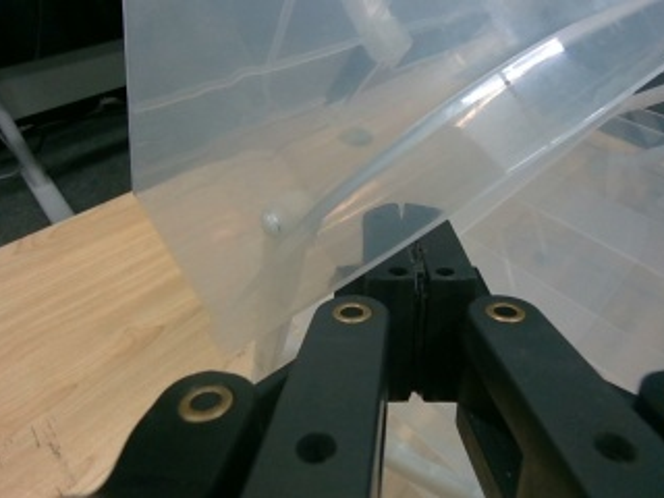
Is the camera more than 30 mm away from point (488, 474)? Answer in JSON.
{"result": true}

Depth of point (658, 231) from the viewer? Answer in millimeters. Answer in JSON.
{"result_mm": 388}

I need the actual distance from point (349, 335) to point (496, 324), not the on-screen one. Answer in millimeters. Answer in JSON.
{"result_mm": 25}

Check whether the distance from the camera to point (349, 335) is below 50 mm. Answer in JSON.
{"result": false}

